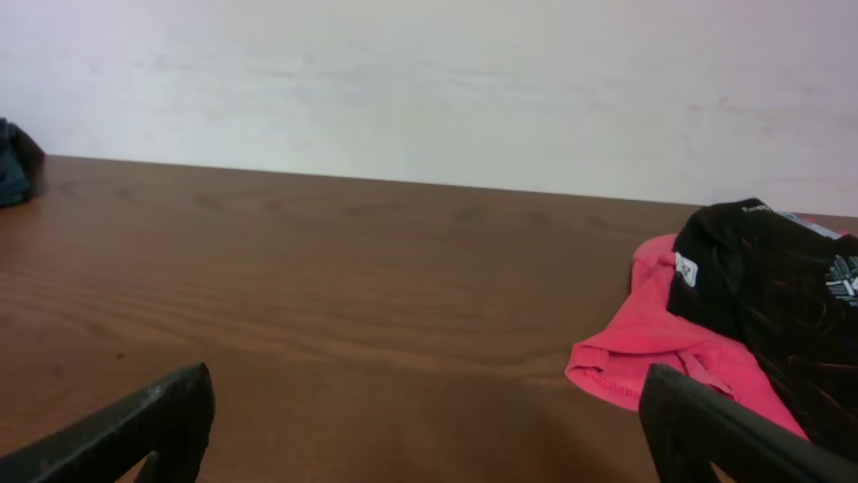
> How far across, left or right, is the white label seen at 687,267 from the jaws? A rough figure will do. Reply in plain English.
For the white label seen at 687,267: 0.26 metres right.
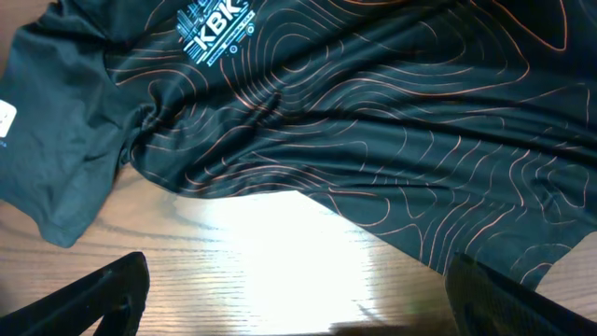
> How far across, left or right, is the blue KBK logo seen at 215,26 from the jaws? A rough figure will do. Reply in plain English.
For the blue KBK logo seen at 215,26: 0.07 metres left.
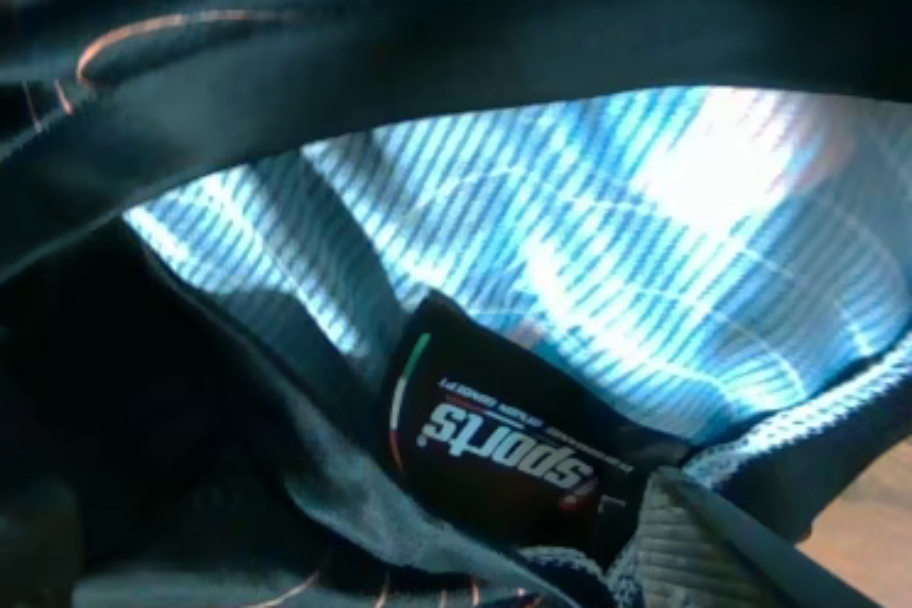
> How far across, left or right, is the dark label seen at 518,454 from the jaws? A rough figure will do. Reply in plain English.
For the dark label seen at 518,454: 0.03 metres right.
